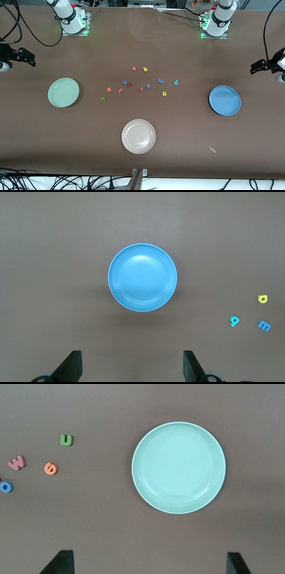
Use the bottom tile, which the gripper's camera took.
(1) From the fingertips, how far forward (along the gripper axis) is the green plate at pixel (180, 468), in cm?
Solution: The gripper's remaining advance to be level with the green plate at pixel (180, 468) is 41.0 cm.
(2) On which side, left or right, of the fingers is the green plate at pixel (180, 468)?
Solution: In the photo, the green plate at pixel (180, 468) is found to the right of the gripper.
